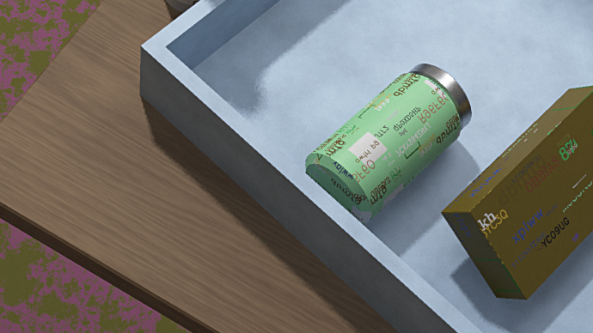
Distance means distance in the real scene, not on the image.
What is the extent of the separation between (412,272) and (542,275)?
0.395 ft

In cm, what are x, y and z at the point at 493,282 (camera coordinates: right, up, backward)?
(15.7, -9.3, -105.9)

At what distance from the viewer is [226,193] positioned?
1.093 metres

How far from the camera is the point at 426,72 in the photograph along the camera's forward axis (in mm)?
1090

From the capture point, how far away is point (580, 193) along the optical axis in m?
1.071

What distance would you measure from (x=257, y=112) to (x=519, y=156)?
0.227 meters

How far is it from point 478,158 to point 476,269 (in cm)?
10.4

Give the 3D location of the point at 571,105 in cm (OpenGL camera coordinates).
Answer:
(22.5, 5.0, -108.3)

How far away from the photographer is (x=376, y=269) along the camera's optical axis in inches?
39.71

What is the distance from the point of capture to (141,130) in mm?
1111

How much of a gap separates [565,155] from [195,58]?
0.319 metres

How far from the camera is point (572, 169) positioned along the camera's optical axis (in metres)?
1.068

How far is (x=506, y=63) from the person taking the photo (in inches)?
46.55

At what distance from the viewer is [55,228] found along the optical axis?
1.061 metres

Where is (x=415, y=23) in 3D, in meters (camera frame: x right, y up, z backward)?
(0.107, 0.129, -1.191)

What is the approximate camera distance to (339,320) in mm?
1051
